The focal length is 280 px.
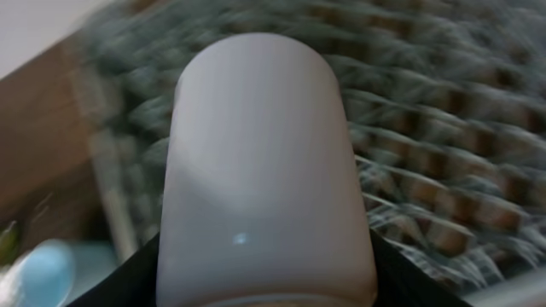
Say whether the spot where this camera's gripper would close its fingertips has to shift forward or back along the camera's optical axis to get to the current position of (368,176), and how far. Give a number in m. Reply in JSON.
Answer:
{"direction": "forward", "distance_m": 0.218}

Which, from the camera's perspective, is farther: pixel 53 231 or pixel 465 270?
pixel 53 231

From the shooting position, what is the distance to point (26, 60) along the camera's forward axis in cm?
50.9

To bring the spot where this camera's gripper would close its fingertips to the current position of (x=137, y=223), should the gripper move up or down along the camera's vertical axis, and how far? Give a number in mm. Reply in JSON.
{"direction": "down", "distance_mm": 45}

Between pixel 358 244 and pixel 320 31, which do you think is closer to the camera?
pixel 358 244

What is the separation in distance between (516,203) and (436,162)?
0.259ft

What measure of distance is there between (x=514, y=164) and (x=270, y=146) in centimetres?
31.6

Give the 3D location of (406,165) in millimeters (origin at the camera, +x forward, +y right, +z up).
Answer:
(304, 150, -14)

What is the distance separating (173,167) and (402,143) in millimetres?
286

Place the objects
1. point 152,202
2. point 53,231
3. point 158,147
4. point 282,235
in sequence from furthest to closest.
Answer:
point 53,231 → point 158,147 → point 152,202 → point 282,235

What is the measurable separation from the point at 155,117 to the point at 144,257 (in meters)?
0.35

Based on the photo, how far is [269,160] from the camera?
0.07m

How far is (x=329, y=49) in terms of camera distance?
0.35 meters

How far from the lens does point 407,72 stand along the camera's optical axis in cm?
31.9

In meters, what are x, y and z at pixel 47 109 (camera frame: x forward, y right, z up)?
(0.475, -0.386, 0.074)

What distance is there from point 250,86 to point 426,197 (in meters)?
0.28

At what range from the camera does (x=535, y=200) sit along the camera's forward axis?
0.26 meters

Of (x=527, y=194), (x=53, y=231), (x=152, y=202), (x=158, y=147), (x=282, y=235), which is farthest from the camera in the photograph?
(x=53, y=231)

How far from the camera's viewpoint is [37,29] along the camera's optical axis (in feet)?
1.55

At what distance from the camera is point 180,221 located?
7.1cm

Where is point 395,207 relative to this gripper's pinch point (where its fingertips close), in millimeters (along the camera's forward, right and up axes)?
(203, 135, -25)

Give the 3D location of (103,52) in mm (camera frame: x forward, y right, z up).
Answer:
(398, -242, 145)

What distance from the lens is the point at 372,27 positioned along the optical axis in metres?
0.34

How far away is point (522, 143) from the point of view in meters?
0.28

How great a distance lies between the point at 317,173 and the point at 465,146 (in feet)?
0.96

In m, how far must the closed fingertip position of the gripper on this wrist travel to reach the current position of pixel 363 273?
0.04
